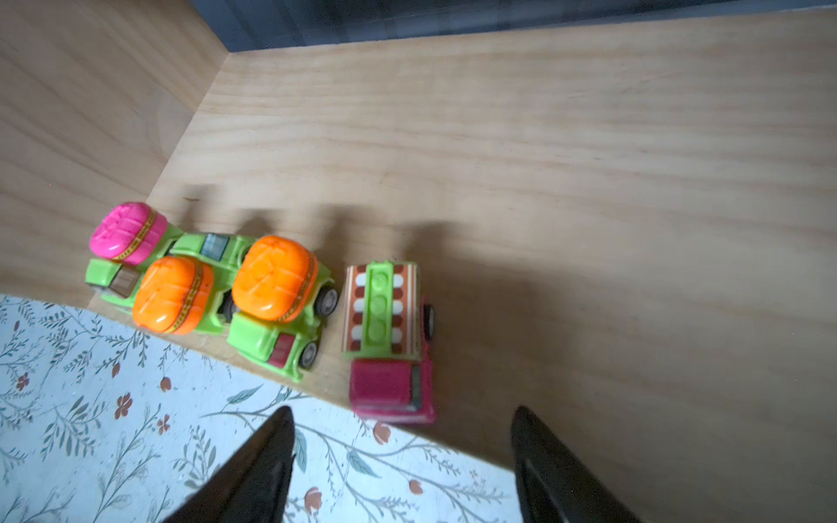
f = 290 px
Quick one: lateral offset from the jaws to the orange-topped car @ <175, 287>?
(1) 0.090 metres to the right
(2) 0.090 metres to the left
2

Am I supposed to move up or down in my camera frame to point at the orange-topped car @ <175, 287>?
(1) up
(2) down
1

How much reach is still needed along the approach axis to get level with the orange-topped car @ <175, 287>?
(1) 0.020 metres
(2) 0.039 metres
2

